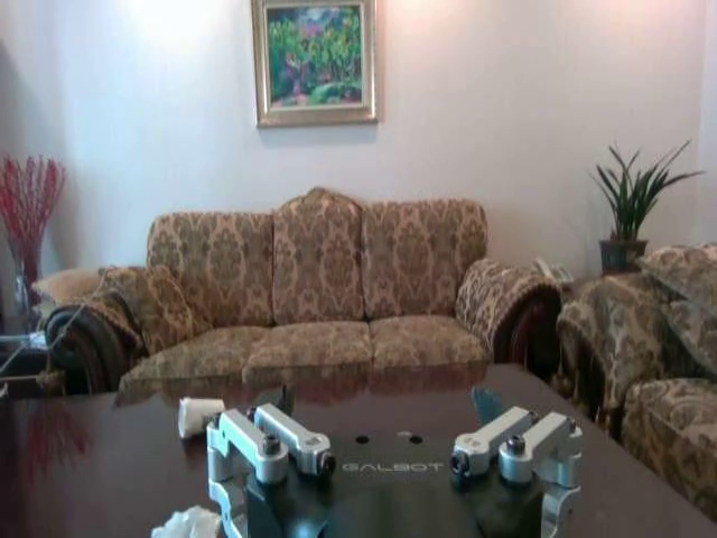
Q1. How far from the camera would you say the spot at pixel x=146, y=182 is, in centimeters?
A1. 233 cm

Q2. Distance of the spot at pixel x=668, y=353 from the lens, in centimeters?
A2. 119 cm

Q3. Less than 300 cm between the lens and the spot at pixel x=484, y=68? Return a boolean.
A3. true

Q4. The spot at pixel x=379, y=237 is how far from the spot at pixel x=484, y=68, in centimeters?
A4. 111 cm

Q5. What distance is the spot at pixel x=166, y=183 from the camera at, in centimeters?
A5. 233 cm

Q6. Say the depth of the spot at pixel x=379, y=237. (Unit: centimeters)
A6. 209 cm

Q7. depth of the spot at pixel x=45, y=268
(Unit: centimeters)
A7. 235 cm

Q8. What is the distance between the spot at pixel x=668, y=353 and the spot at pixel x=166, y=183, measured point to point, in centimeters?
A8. 263 cm

